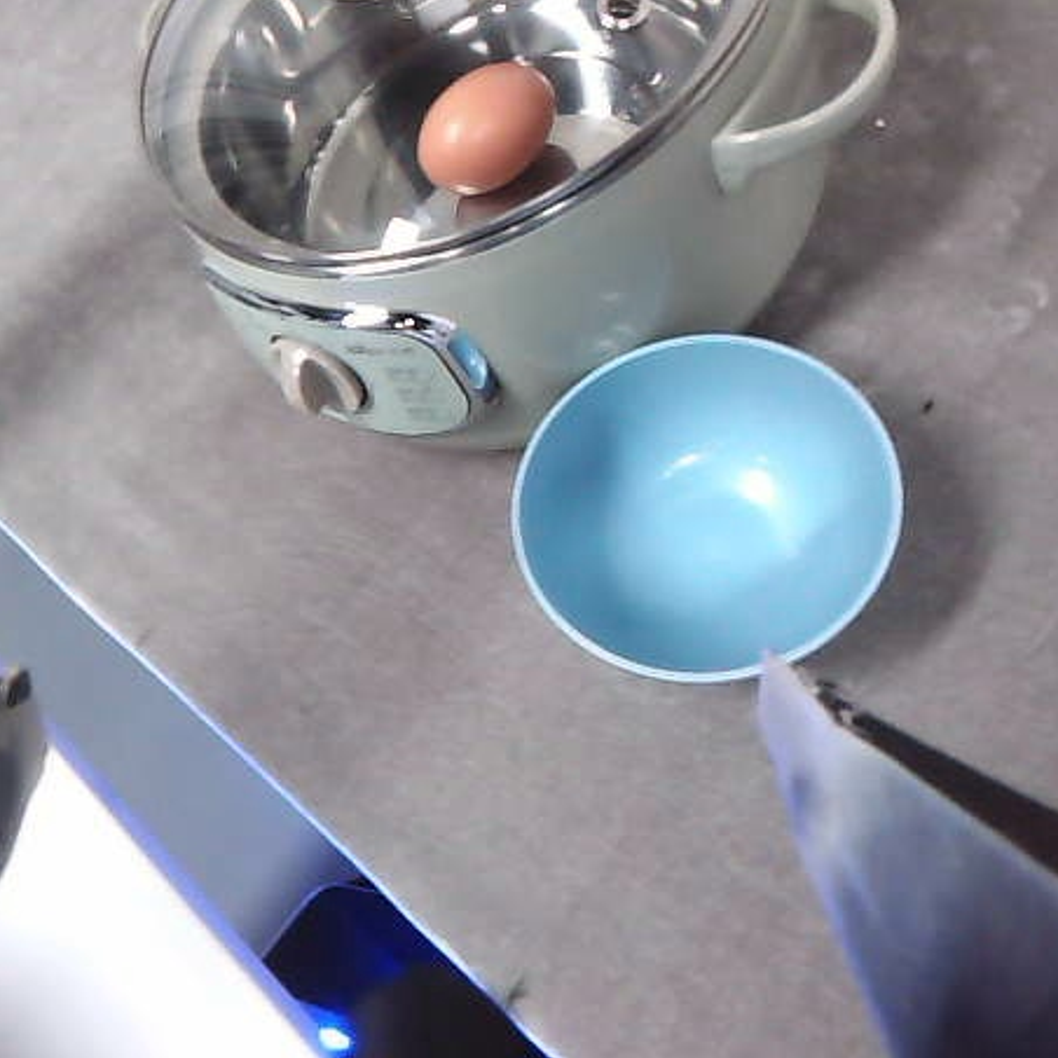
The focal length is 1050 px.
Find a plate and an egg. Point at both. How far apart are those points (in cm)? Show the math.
Plate: pixel (710, 506), depth ≈ 38.8 cm
Egg: pixel (485, 127), depth ≈ 40.4 cm
Gap in the image plane ≈ 16.6 cm
Depth gap = 40.4 - 38.8 = 1.6 cm
Distance = √(gap in the image plane² + depth gap²) = √(16.6² + 1.6²) = 16.7 cm
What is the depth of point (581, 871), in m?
0.357
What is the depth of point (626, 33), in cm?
42.9
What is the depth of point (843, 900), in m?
0.115
